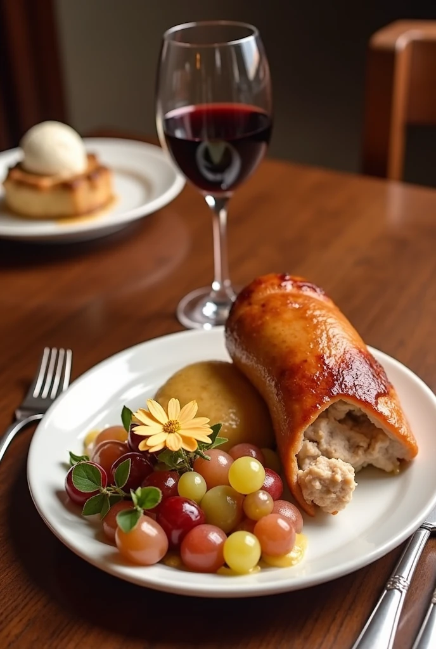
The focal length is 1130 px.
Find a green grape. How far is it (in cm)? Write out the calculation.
Pixel: (222, 507)
Edge pixels: (215, 487), (230, 531)
Apparent size = sqrt((230 - 215)^2 + (531 - 487)^2) = 46 px
Physical size ≈ 2.4 cm
Distance from the camera = focal length * physical size / apparent size = 1130 * 2.4 / 46 = 59.0 cm
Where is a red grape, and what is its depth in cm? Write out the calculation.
Pixel: (142, 542)
Edge pixels: (115, 542), (167, 542)
Apparent size = 167 - 115 = 52 px
Physical size ≈ 2.5 cm
Distance from the camera = focal length * physical size / apparent size = 1130 * 2.5 / 52 = 54.3 cm
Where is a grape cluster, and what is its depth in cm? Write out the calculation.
Pixel: (198, 506)
Edge pixels: (67, 475), (299, 532)
Apparent size = sqrt((299 - 67)^2 + (532 - 475)^2) = 239 px
Physical size ≈ 12.0 cm
Distance from the camera = focal length * physical size / apparent size = 1130 * 12.0 / 239 = 56.7 cm
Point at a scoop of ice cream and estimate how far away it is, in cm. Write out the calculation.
Pixel: (53, 150)
Edge pixels: (21, 141), (86, 158)
Apparent size = sqrt((86 - 21)^2 + (158 - 141)^2) = 67 px
Physical size ≈ 5.9 cm
Distance from the camera = focal length * physical size / apparent size = 1130 * 5.9 / 67 = 99.5 cm
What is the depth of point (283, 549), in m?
0.55
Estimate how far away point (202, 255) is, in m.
0.92
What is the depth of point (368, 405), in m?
0.60
